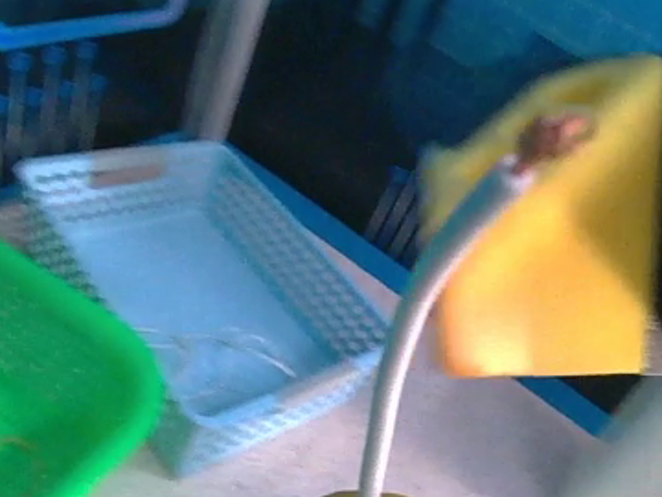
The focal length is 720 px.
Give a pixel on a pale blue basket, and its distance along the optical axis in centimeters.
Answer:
(210,291), 67.8 centimeters

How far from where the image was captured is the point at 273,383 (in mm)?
617

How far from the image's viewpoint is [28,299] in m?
0.494

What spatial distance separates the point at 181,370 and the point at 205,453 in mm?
103

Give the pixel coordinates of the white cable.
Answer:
(394, 402)

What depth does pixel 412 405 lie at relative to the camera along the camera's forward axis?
0.659m

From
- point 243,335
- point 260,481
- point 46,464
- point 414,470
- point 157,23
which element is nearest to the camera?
point 46,464

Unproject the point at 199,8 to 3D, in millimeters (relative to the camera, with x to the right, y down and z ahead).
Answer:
(-143, -262, 794)

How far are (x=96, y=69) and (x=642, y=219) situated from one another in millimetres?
688

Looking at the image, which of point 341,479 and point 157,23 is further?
point 157,23

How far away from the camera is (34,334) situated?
0.499 meters

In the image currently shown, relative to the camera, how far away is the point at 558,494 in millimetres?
625

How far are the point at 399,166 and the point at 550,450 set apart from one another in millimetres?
339

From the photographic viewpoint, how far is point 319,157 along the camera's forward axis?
0.856m

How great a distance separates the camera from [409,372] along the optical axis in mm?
692

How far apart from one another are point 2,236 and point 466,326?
0.632 meters

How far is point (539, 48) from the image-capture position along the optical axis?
2.205ft

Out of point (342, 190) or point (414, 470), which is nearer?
point (414, 470)

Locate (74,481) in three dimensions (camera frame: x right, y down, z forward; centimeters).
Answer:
(-13.9, 12.7, 38.9)
